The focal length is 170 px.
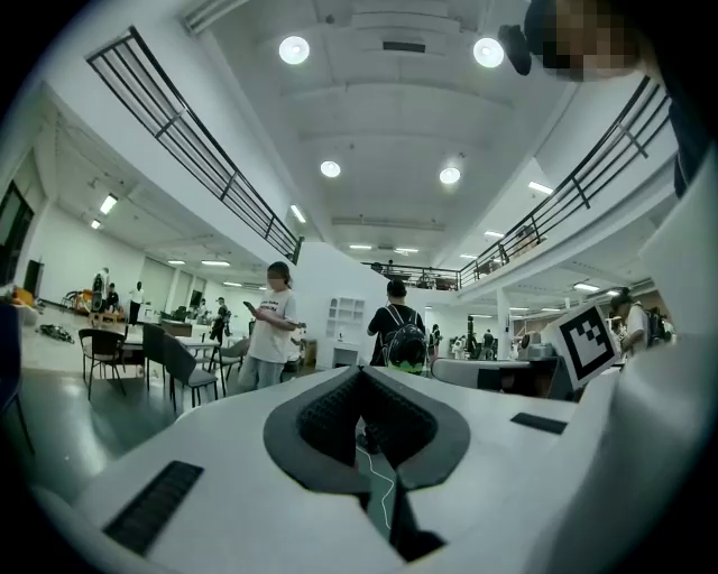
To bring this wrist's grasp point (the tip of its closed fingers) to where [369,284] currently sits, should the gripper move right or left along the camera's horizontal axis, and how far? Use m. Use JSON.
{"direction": "right", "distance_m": 0.280}

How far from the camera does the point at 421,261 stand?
10401 millimetres

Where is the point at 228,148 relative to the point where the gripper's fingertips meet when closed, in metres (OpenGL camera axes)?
(-2.781, 2.877, -2.369)

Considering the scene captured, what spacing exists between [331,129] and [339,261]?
4.21 m

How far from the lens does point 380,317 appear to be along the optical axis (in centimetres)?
162.6

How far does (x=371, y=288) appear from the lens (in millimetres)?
5103

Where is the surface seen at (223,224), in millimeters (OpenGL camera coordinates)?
(-2569, 1088, -2622)

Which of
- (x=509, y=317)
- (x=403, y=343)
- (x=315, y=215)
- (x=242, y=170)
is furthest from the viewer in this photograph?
(x=315, y=215)

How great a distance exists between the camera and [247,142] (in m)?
2.94

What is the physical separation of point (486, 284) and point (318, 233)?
7.20 m

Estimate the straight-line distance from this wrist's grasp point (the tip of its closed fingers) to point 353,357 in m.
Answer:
4.81

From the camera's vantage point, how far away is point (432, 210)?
22.031 feet

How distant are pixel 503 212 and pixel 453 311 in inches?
178.15

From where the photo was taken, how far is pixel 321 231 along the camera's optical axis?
7.75m

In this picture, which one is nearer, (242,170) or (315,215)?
(242,170)

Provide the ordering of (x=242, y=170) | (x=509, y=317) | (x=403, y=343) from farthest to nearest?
(x=509, y=317), (x=242, y=170), (x=403, y=343)

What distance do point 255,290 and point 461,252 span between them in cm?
1058.1

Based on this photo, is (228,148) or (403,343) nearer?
(403,343)

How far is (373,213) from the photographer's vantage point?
7.61m

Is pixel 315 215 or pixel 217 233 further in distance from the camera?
pixel 315 215

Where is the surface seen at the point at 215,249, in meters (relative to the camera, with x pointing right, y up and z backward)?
(-4.161, 0.952, -4.017)

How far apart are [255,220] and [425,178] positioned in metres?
5.67

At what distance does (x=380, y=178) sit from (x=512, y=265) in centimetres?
513.9

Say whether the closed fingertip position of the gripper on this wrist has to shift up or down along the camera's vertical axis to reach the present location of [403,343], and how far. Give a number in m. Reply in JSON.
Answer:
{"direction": "down", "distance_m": 0.450}

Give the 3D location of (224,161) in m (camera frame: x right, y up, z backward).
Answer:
(-2.723, 2.432, -2.458)

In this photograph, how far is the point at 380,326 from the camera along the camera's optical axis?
1611 millimetres

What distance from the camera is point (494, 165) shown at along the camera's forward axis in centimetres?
398.9
